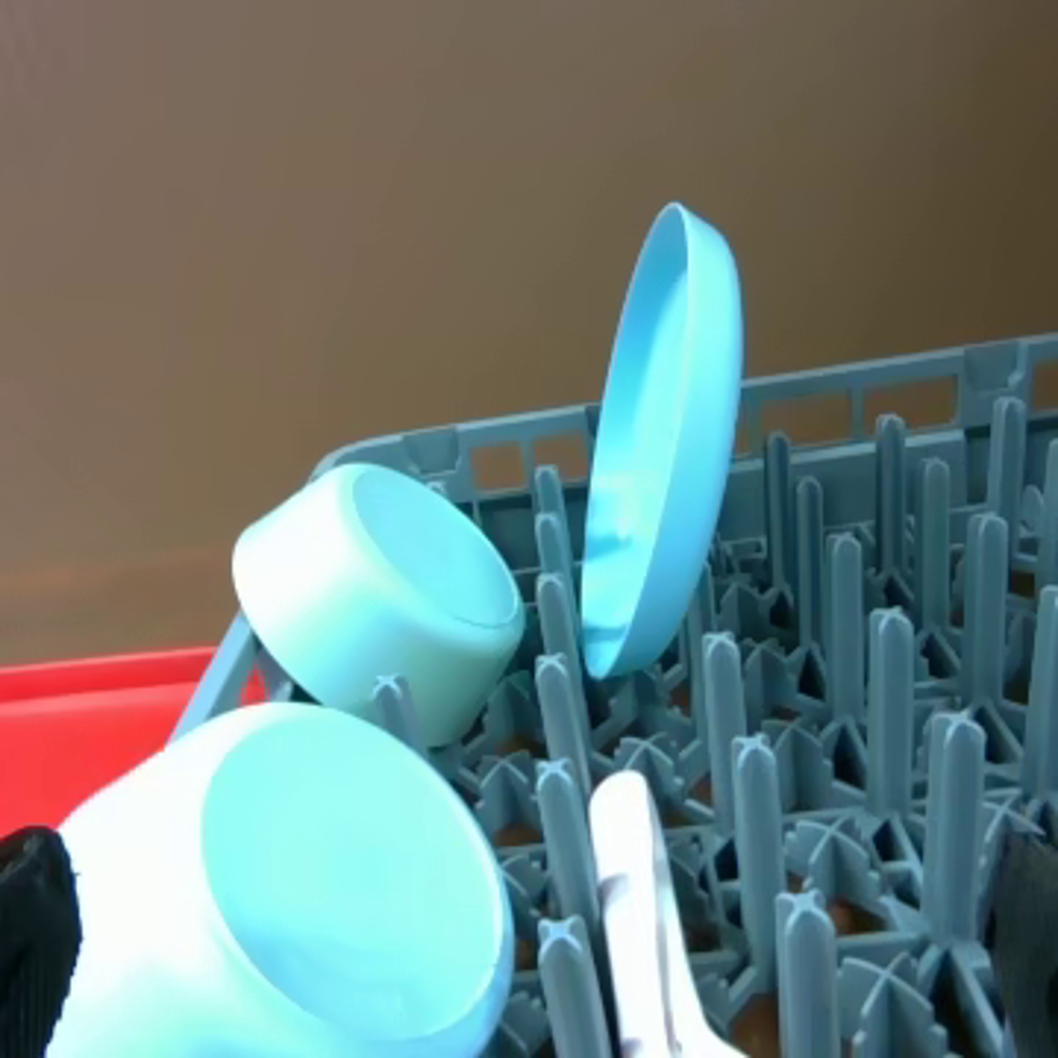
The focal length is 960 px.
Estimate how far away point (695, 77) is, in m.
0.526
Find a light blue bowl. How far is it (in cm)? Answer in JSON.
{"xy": [662, 527], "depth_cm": 30.0}
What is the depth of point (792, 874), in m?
0.311
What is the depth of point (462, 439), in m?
0.492
